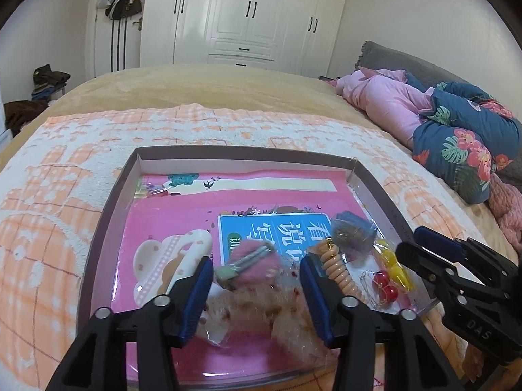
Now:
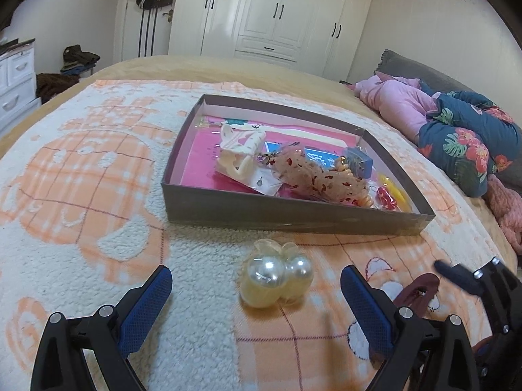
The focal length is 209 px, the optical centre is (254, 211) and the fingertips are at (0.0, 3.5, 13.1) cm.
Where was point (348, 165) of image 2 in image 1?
[336, 244]
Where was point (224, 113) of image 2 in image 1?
[168, 168]
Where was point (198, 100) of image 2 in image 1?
[131, 156]
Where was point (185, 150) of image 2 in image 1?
[108, 256]
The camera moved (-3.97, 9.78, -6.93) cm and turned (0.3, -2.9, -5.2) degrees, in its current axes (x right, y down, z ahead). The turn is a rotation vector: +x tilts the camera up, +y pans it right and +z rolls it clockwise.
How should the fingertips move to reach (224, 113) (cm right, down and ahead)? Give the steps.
In image 1: (168, 168)
Lens distortion: too large to triangulate
Estimated depth ≈ 30.6 cm
Right of the camera ≈ -4.8 cm
Down from the camera ≈ -15.7 cm
Offset = (right, down, depth) - fingertips = (-4.8, -15.7, 30.6) - (0.0, 3.5, 13.1) = (-4.8, -19.2, 17.5) cm
Is that point where the fingertips would close? no
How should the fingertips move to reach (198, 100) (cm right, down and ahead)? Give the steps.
In image 1: (131, 156)
Lens distortion: too large to triangulate
Estimated depth ≈ 25.6 cm
Right of the camera ≈ -7.8 cm
Down from the camera ≈ -15.5 cm
Offset = (right, down, depth) - fingertips = (-7.8, -15.5, 25.6) - (0.0, 3.5, 13.1) = (-7.8, -19.0, 12.5) cm
Is that point where the fingertips would close? no
